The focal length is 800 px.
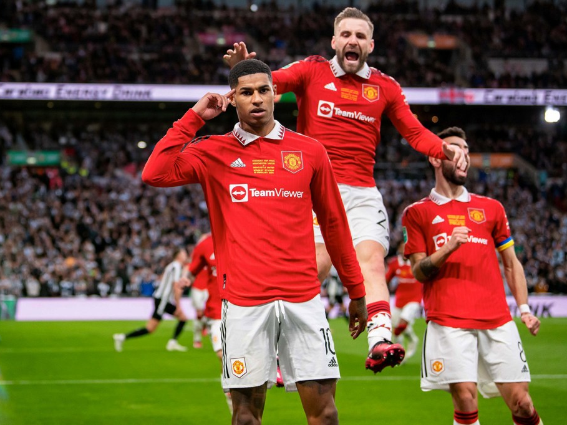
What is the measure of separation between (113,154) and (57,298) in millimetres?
11598

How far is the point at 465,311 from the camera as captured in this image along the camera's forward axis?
632 cm

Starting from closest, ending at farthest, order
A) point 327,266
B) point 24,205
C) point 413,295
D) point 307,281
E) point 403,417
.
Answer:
point 307,281
point 327,266
point 403,417
point 413,295
point 24,205

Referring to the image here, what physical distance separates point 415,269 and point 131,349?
12.7 meters

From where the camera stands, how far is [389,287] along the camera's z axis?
25743mm

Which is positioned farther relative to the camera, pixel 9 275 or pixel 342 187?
pixel 9 275

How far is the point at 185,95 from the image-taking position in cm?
3291

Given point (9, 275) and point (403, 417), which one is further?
point (9, 275)

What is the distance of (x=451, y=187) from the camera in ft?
22.2

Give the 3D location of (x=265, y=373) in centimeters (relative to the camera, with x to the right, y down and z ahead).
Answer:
(-10, 92, 456)

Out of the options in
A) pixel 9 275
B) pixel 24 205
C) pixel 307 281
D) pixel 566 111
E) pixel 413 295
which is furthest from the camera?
pixel 566 111

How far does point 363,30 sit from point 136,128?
33.8 metres

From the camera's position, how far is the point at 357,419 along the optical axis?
987 centimetres

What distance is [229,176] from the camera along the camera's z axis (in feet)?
15.4

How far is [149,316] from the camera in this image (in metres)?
25.6

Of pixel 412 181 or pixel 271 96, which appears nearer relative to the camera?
pixel 271 96

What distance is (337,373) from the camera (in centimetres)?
467

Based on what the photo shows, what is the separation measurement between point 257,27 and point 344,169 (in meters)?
34.1

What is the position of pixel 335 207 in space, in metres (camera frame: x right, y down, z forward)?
(0.32, -0.03, 4.90)

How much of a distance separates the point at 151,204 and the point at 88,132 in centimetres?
707

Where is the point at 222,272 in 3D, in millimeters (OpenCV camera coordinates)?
(-358, 352, 4706)

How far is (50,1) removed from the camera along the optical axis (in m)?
39.6

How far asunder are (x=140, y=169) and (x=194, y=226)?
592 centimetres
